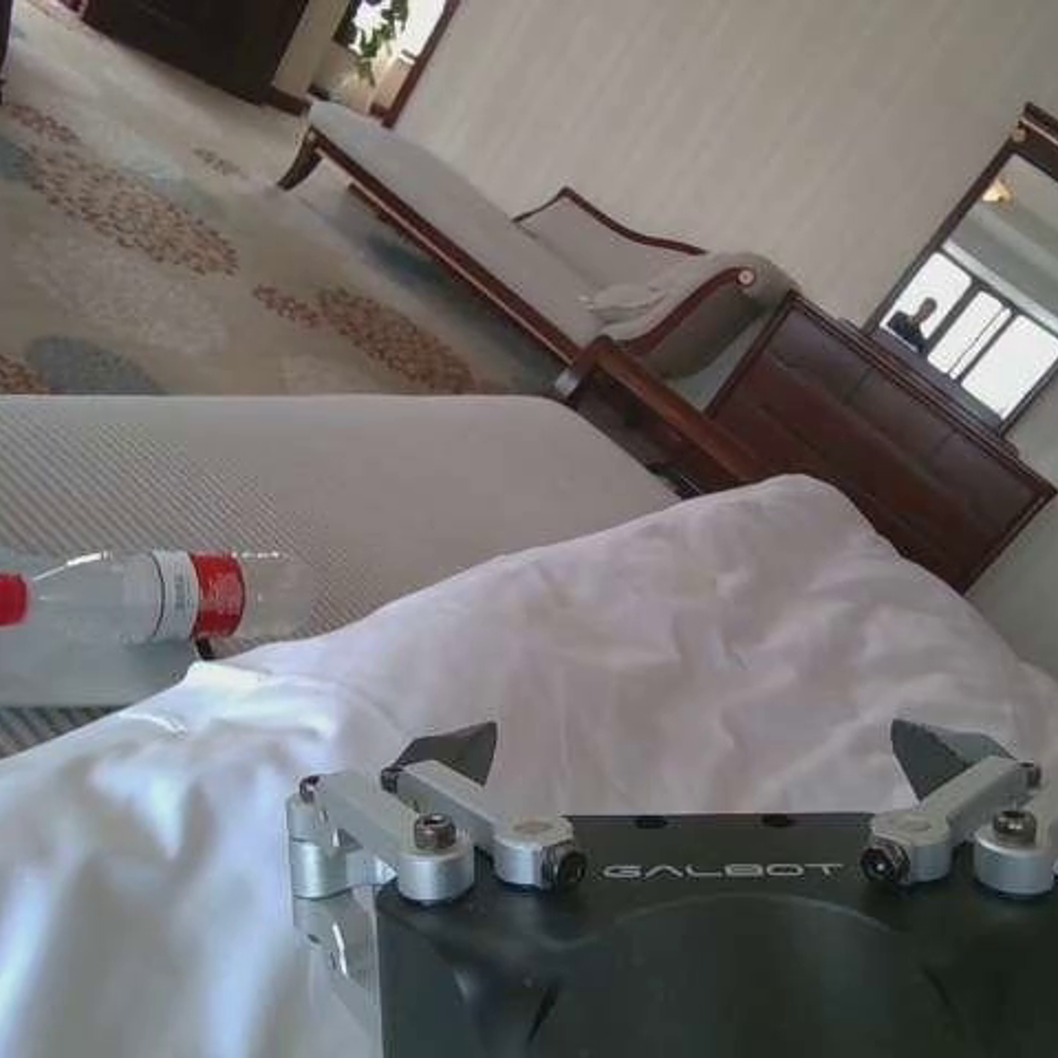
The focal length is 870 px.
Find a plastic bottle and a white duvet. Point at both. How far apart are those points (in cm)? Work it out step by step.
Plastic bottle: pixel (104, 596), depth ≈ 55.8 cm
White duvet: pixel (713, 655), depth ≈ 69.4 cm
Offset across the image ≈ 40.6 cm
Depth offset = 69.4 - 55.8 = 13.6 cm
Straight-line distance = √(offset across the image² + depth offset²) = √(40.6² + 13.6²) = 42.8 cm
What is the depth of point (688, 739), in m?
0.586
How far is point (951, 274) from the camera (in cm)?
328.2
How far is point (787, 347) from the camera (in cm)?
308.0
